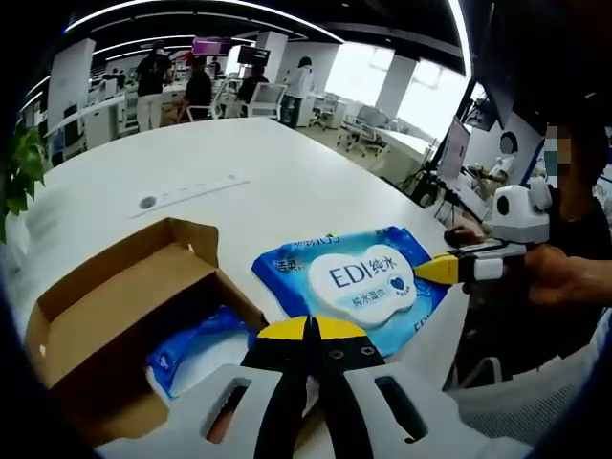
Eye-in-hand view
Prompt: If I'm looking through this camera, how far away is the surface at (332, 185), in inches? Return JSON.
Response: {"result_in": 21.3}

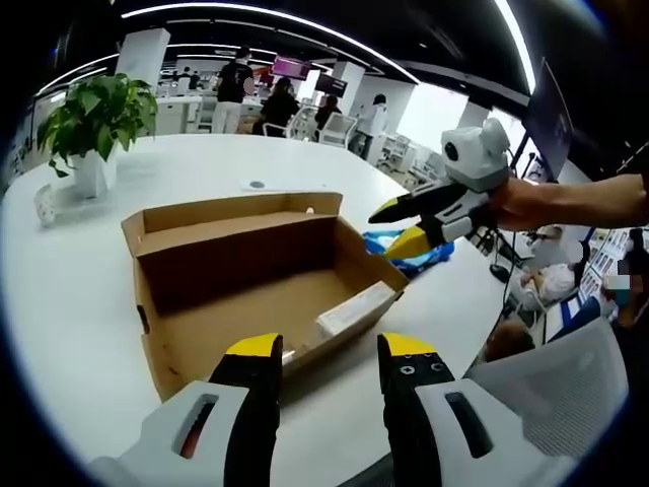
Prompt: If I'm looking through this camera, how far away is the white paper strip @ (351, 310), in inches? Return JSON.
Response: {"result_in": 8.9}

